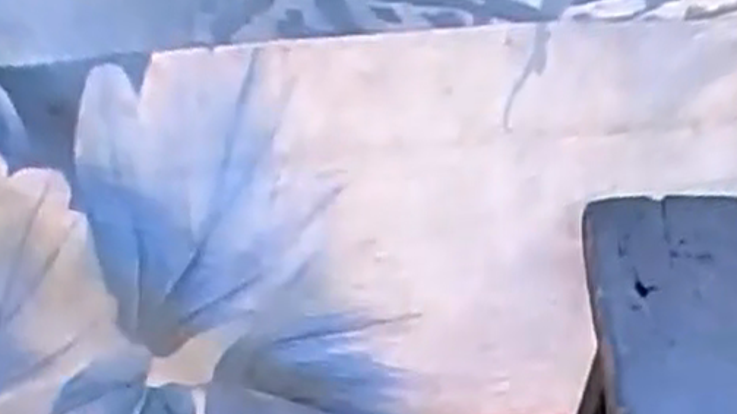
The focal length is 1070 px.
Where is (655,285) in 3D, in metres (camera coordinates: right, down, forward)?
(0.190, 0.053, 0.709)

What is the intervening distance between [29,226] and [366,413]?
1.071 ft

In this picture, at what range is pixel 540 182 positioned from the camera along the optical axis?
788mm

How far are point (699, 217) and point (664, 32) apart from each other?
0.442 feet

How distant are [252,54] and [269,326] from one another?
22.9 centimetres

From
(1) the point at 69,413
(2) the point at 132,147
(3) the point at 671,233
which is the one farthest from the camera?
(1) the point at 69,413

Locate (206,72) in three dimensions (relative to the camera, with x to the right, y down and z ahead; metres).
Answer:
(-0.103, -0.084, 0.686)

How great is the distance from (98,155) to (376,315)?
0.814 feet

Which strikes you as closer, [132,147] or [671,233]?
[132,147]

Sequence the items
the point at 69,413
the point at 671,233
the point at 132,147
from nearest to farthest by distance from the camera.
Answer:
1. the point at 132,147
2. the point at 671,233
3. the point at 69,413

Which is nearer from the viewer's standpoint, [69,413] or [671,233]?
[671,233]

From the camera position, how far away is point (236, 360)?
83.9 cm

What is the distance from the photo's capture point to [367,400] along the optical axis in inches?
35.17

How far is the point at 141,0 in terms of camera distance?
65.4cm

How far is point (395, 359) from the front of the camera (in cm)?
86.2

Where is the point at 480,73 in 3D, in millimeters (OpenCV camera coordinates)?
(75, -89, 736)

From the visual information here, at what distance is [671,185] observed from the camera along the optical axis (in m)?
0.799

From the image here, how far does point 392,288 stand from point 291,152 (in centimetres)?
13.9

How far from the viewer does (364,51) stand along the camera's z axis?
70.1 centimetres

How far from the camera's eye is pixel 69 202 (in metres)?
0.737

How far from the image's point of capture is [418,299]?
0.813m

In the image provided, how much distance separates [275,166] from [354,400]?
0.249 meters
